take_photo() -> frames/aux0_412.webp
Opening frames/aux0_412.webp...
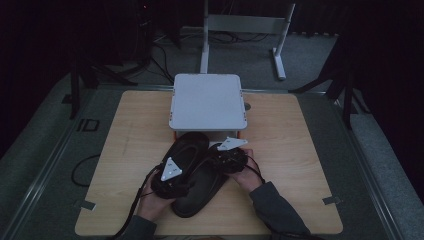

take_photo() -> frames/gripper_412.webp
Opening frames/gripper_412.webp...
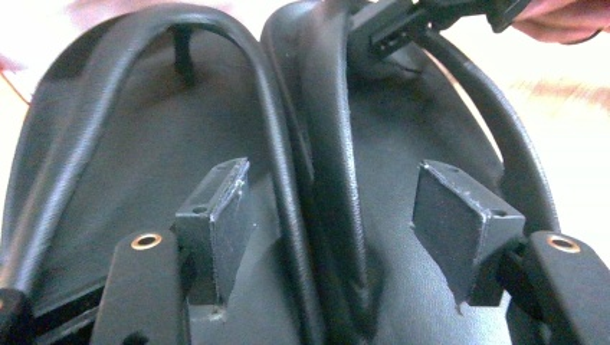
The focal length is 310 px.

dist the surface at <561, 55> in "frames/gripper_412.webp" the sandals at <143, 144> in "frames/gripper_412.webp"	314 millimeters.
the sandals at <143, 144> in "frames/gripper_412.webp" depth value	146 millimeters.
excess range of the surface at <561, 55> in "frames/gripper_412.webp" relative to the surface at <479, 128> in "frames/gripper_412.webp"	86 millimeters.
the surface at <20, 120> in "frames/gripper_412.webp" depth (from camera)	195 millimeters.
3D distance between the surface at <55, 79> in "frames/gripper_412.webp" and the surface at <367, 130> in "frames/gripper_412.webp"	155 millimeters.
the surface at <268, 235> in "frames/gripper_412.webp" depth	116 millimeters.
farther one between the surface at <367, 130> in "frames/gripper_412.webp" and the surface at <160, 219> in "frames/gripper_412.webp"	The surface at <367, 130> in "frames/gripper_412.webp".
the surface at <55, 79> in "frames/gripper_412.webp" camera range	150 millimeters.
